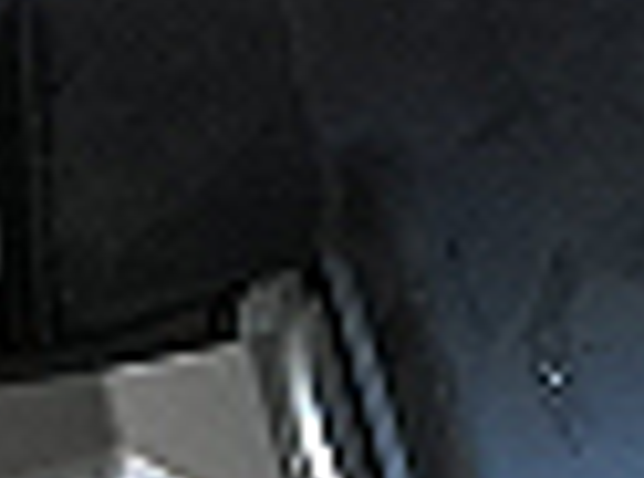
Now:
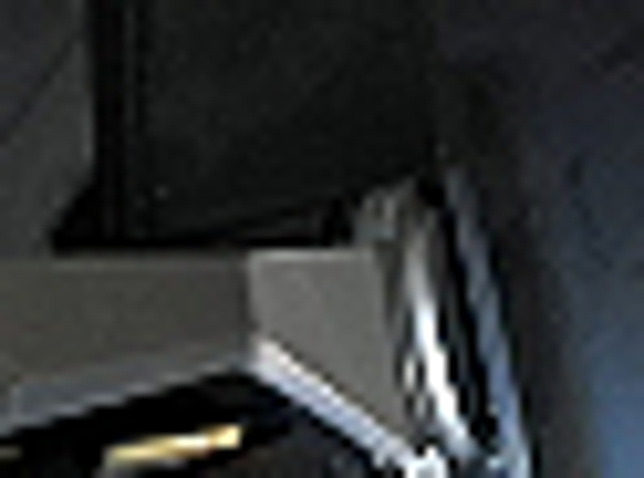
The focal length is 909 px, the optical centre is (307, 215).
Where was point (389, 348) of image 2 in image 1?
[270, 441]
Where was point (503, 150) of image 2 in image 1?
[386, 231]
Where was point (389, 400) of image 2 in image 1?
out of view
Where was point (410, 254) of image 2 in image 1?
[291, 344]
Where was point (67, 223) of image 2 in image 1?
out of view
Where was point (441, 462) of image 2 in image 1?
out of view
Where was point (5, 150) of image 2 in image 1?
out of view
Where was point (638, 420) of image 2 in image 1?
out of view
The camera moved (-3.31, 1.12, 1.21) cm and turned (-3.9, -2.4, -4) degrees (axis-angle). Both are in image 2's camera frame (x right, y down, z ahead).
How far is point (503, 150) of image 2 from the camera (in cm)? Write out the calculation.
Match in image 1: (386, 231)
Lens distortion: small
Corrected for the turn = (386, 231) rotated by (3.9, 2.4, 4) degrees = (425, 176)
Shift in x = 425 - 503 = -78 px
Pixels from centre = 425 - 307 = 118 px
Depth = (focal length · move right - pixels from centre · move ahead) / shift = (909 · (-3.31) - 118 · 1.21) / (-78) = (-3008.79 - 142.78) / (-78) = -3151.57 / (-78) = 40.4 cm
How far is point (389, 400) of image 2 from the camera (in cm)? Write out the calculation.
Match in image 1: out of view, so can't triangulate
Estimated depth ≈ 30.0 cm
